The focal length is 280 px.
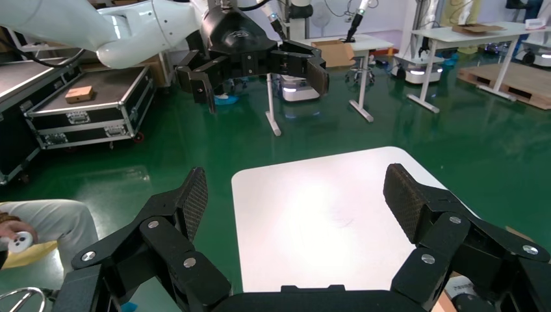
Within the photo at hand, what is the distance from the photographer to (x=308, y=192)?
786 millimetres

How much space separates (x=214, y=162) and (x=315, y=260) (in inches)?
71.36

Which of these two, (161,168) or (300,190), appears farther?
(161,168)

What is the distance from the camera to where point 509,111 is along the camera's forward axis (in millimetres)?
2767

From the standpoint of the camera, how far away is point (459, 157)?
2.134 metres

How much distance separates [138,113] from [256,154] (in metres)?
1.218

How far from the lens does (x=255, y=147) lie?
245.5 cm

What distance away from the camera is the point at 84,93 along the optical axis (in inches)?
91.56

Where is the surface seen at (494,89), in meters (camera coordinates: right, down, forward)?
(2.336, -0.753, 3.024)

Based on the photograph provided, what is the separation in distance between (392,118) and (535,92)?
140.3 centimetres

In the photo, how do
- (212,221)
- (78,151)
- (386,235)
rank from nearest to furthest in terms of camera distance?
(386,235) < (212,221) < (78,151)

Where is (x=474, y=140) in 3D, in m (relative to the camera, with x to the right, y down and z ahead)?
(1.632, -0.153, 2.325)

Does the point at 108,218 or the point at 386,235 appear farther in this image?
the point at 108,218

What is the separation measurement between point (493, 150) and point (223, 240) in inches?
84.33

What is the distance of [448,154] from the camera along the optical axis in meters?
2.175

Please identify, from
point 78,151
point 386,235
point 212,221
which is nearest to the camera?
point 386,235

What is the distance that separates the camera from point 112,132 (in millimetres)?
2355

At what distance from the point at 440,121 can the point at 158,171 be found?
2550 mm

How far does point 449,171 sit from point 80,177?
277.1cm

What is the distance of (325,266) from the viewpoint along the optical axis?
0.592 m

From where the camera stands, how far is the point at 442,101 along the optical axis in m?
3.020

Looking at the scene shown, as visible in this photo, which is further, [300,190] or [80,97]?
[80,97]

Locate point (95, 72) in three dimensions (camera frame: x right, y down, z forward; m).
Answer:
(-1.944, -0.925, 2.996)
